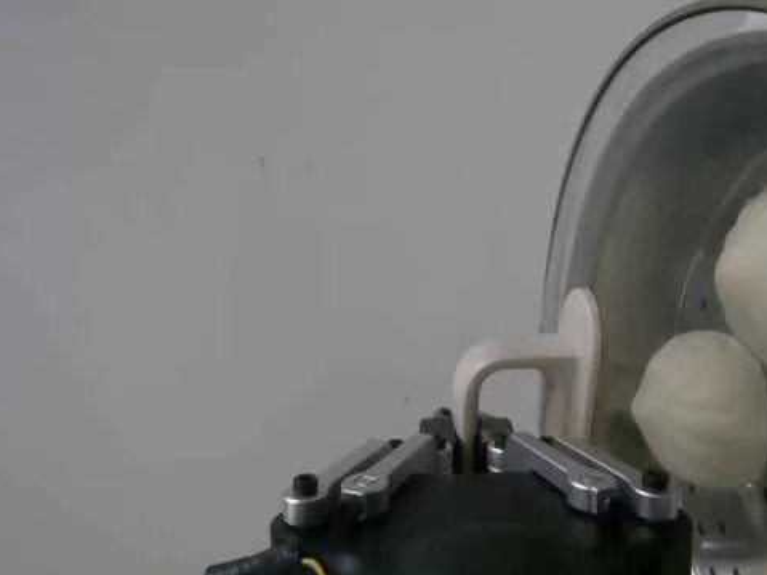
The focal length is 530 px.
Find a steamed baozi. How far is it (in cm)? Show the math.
Position in the image: (698, 407)
Edge pixels: (701, 332), (701, 484)
Size in pixels = 484 - 332 = 152 px
Physical size ≈ 7.3 cm
Depth = focal length × physical size / size in pixels = 530 × 7.3 / 152 = 25.5 cm
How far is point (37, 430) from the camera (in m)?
0.525
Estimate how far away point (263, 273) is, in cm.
50.6
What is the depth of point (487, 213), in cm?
50.0
